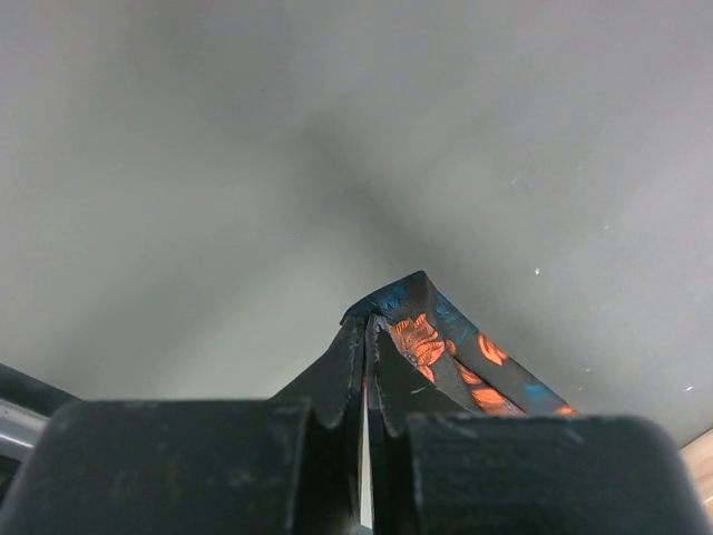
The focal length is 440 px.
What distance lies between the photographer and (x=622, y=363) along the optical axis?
0.351m

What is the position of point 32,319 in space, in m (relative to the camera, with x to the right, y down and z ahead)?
(-0.143, 0.022, 0.186)

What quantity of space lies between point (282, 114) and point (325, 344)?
5.00 inches

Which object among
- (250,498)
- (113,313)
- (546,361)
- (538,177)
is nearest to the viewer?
(250,498)

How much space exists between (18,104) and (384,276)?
166 mm

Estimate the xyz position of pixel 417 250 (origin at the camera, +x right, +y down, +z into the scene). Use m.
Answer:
(0.029, -0.009, 0.228)

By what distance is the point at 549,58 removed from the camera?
0.636ft

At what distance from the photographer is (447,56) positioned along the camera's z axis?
18.0 cm

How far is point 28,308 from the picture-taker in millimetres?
183

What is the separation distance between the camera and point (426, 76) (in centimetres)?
18.2

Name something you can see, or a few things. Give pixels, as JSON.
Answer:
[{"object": "tie", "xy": [429, 338]}]

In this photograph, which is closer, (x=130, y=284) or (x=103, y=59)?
(x=103, y=59)

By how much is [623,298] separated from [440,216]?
17.4 cm

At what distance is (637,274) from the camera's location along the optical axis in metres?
0.295

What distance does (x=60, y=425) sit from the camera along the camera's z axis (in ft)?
0.110

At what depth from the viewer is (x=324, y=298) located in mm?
227

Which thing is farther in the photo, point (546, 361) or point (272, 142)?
point (546, 361)

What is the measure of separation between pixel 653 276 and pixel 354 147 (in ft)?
0.800
